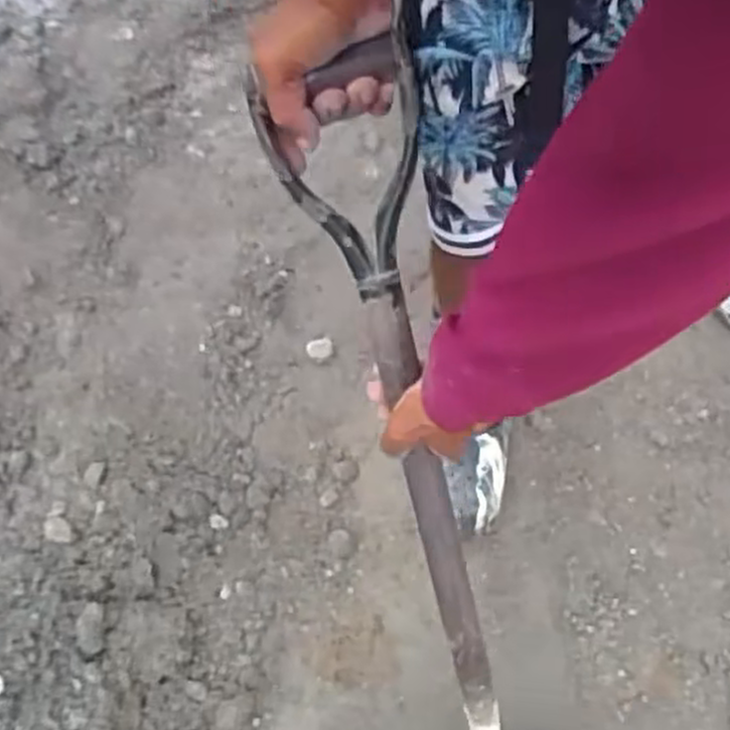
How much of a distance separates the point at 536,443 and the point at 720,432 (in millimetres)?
252

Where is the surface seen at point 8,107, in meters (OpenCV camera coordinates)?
(-0.632, -0.454, 1.455)

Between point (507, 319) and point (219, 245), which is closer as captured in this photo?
point (507, 319)

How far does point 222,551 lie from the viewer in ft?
3.541

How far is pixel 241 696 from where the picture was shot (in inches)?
38.05

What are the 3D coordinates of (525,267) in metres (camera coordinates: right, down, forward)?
(0.082, -0.049, 0.403)

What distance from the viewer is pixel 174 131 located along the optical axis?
1.445 metres

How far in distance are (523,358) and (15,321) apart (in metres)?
1.038

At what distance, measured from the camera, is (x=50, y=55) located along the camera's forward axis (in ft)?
5.077

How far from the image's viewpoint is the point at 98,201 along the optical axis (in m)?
1.384

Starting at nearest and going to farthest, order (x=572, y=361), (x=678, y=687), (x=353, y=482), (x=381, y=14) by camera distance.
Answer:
(x=572, y=361) < (x=381, y=14) < (x=678, y=687) < (x=353, y=482)

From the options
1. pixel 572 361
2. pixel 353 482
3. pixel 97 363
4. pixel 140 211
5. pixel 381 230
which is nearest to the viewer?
pixel 572 361

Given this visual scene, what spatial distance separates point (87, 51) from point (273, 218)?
0.569 meters

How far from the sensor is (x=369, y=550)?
3.459 ft

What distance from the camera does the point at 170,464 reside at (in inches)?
43.60

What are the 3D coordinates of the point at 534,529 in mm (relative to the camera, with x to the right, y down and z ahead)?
(225, 219, 1034)

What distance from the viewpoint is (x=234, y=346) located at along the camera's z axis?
1.209m

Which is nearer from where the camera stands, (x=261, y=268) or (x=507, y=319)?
(x=507, y=319)

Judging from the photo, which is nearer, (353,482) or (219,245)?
(353,482)

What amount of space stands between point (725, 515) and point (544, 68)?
0.716m

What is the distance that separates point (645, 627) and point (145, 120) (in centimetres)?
117.4

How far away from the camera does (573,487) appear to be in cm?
106.1

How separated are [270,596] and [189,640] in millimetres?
114
